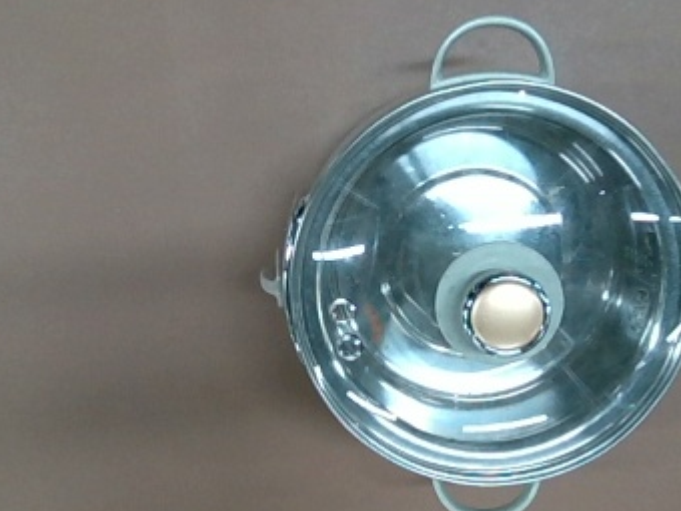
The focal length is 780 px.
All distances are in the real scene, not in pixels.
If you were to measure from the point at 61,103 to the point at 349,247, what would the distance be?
0.243 metres

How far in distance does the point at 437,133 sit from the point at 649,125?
17.7 centimetres

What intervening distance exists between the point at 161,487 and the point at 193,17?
1.185 ft

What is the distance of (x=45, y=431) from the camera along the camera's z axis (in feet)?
2.018

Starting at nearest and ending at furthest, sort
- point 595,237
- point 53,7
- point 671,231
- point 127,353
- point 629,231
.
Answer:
1. point 671,231
2. point 629,231
3. point 595,237
4. point 53,7
5. point 127,353

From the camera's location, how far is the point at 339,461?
606 mm

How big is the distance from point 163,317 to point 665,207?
1.199 ft

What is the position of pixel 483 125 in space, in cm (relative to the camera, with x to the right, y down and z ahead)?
(8.9, -8.0, 48.1)

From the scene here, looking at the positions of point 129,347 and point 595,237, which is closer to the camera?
point 595,237

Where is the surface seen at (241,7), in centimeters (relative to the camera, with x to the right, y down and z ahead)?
(-6.9, -17.4, 55.9)

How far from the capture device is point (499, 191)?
53.9cm

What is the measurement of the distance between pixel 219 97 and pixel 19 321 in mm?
233

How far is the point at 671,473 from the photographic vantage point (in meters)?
0.592

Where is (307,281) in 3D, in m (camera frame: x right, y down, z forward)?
(-0.019, 0.016, 0.461)

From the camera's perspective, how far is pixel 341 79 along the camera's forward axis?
0.562m

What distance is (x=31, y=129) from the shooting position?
22.83 inches

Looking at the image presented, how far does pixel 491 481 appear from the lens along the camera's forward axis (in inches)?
18.06

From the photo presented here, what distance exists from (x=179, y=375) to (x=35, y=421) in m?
0.124

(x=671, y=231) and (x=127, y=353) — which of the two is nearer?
(x=671, y=231)

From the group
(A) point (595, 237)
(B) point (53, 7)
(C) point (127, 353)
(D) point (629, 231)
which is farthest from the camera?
(C) point (127, 353)

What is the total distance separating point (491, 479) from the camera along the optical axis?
1.507 ft

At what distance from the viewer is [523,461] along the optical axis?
466mm
